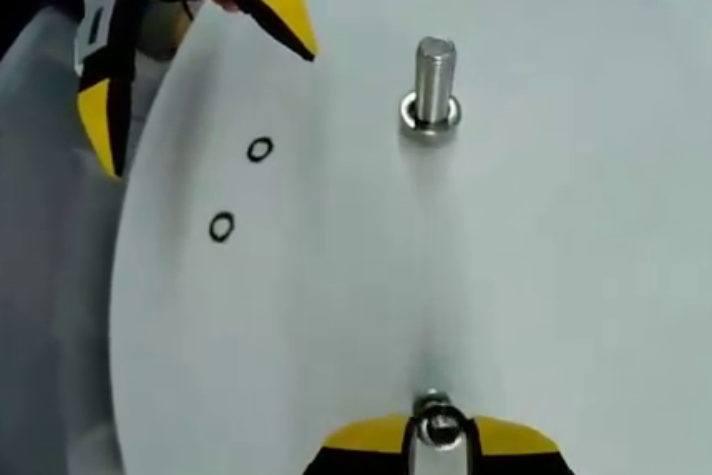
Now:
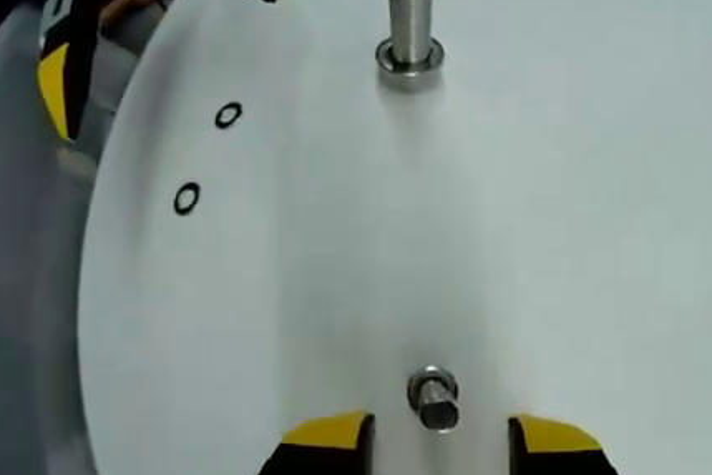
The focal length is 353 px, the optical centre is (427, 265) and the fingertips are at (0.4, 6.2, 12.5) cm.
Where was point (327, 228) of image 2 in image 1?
[351, 268]
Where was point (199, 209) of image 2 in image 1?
[233, 238]
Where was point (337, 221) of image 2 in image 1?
[359, 263]
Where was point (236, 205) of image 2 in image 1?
[265, 235]
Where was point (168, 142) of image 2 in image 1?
[200, 166]
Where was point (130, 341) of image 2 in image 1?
[162, 350]
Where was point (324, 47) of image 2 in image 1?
[349, 88]
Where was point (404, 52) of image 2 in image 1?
[425, 113]
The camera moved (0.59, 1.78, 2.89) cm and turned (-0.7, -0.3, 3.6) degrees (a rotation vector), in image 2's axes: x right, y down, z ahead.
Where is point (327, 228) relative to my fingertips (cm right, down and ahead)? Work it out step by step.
Match in image 1: (351, 268)
Lens distortion: small
With the camera's turn undone = (351, 268) rotated by (0.7, 0.3, -3.6) degrees = (353, 268)
Parallax in y = 268 - 228 = 40 px
Pixels from centre = 268 - 265 = 3 px
Depth = (focal length * move down - pixels from centre * move ahead) / parallax = (353 * 1.78 - 3 * 2.89) / 40 = (628.34 - 8.67) / 40 = 619.67 / 40 = 15.5 cm
Right of the camera = (x - centre x) * depth / focal length = (327 - 427) * 15.5 / 353 = -4.4 cm
Down from the camera = (y - centre y) * depth / focal length = (228 - 265) * 15.5 / 353 = -1.6 cm
Offset = (right, down, depth) - fingertips = (-4.4, -1.6, 15.5) - (0.4, 6.2, 12.5) = (-4.8, -7.8, 3.0) cm
Between the fingers? no
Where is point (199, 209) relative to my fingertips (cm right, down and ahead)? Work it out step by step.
Match in image 1: (233, 238)
Lens distortion: too large to triangulate
Depth ≈ 15.3 cm
Right of the camera ≈ -11.8 cm
Down from the camera ≈ -2.9 cm
Offset = (right, down, depth) - fingertips = (-11.8, -2.9, 15.3) - (0.4, 6.2, 12.5) = (-12.2, -9.1, 2.8) cm
Between the fingers? no
